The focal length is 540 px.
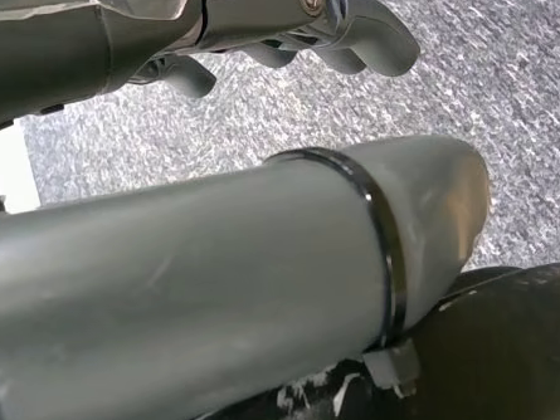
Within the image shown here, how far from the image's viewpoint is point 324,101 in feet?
2.50

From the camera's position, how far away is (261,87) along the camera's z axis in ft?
2.76

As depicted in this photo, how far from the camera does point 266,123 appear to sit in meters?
0.83

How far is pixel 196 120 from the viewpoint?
92.9cm

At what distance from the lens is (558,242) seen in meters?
0.56

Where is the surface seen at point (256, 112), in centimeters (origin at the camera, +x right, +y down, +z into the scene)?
(-3.8, -15.2, 84.1)

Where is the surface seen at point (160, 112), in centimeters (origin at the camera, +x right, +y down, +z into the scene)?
(-22.1, -18.0, 99.6)

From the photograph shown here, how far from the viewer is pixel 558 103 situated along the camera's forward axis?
0.57m

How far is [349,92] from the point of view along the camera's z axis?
2.413 ft

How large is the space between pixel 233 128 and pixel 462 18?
384 mm

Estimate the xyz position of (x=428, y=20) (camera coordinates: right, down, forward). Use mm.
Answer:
(185, -237, 671)

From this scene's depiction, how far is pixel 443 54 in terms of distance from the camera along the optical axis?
2.145 feet

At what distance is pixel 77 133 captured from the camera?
117.2 cm
